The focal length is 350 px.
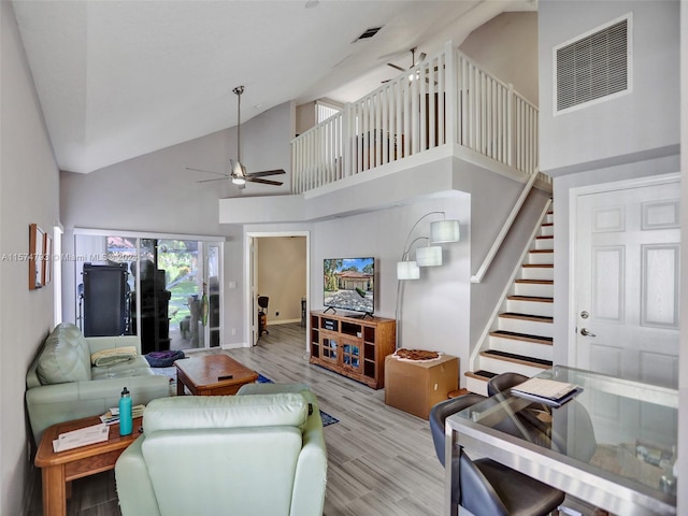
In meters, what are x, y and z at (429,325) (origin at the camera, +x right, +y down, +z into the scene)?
(1.06, 0.83, 4.36)

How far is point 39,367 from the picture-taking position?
2514mm

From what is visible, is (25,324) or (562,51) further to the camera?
(562,51)

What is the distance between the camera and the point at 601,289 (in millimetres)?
2900

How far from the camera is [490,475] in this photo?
1.66 metres

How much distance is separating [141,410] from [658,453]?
2.83 meters

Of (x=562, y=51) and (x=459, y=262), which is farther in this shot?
(x=459, y=262)

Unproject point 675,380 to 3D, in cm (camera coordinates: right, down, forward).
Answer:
(241, 89, 257)

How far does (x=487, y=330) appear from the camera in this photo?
13.4ft

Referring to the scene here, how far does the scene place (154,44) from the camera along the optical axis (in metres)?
2.34

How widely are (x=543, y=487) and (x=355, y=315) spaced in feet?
11.9

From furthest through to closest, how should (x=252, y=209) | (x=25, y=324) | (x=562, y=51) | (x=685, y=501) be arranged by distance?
(x=252, y=209) > (x=562, y=51) > (x=25, y=324) > (x=685, y=501)

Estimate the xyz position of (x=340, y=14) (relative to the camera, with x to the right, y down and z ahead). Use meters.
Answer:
(-0.03, -2.23, 3.23)

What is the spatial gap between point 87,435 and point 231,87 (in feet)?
11.6

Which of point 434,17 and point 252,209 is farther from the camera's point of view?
point 252,209

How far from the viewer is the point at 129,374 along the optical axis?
3.45m

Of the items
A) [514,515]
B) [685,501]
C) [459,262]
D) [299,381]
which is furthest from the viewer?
[299,381]

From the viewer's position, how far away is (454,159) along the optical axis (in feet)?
11.9

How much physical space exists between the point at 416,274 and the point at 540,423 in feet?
8.75

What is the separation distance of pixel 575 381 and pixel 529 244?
3.16m

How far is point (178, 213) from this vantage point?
6.29m

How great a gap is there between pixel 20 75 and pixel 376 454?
3.51 meters

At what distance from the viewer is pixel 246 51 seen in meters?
3.08
